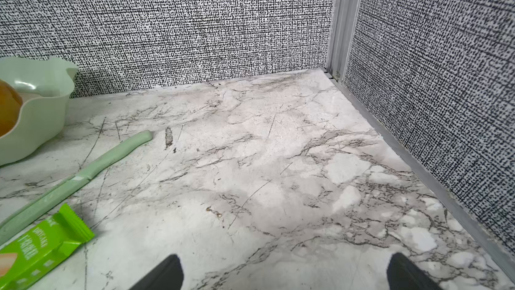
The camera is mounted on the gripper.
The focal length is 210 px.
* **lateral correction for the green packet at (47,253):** left
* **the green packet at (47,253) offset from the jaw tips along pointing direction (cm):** 5
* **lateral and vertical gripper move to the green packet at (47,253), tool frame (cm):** left by 19, down by 5
